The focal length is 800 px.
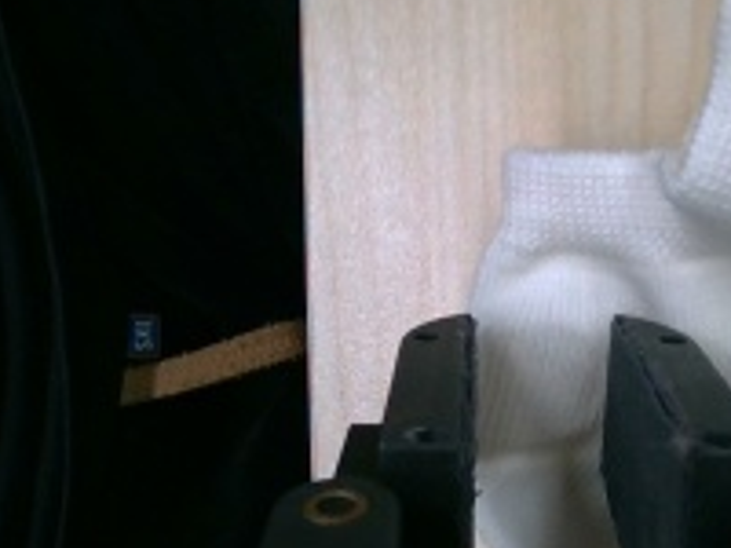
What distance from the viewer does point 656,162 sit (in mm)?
112

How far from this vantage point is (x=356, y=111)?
0.450 feet

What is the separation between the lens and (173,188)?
25.5cm

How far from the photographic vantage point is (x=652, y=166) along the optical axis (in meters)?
0.11

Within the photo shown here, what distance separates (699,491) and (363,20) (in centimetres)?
10.2

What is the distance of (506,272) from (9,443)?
16.1 centimetres

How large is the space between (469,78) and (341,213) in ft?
0.10

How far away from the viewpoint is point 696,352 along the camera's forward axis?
0.08 metres

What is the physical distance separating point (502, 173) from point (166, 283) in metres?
0.15

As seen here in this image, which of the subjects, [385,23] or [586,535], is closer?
[586,535]

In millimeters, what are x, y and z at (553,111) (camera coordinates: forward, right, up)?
(126, 30, 26)

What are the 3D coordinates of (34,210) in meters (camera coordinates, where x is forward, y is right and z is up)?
(0.234, -0.090, 0.017)

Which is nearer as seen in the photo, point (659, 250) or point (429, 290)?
point (659, 250)

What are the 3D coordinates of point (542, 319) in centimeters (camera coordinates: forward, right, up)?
(9.7, 2.2, -0.6)

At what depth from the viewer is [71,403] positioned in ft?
0.74

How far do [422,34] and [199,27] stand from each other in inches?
6.05

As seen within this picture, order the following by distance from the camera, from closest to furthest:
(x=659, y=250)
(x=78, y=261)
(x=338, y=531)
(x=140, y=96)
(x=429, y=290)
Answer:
(x=338, y=531) → (x=659, y=250) → (x=429, y=290) → (x=78, y=261) → (x=140, y=96)

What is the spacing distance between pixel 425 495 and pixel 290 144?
0.652ft

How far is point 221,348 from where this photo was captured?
241 millimetres

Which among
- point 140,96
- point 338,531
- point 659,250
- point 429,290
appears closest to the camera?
point 338,531

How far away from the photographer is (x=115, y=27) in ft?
0.88

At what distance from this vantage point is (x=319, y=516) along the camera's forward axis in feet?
0.21

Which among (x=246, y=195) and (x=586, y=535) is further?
(x=246, y=195)
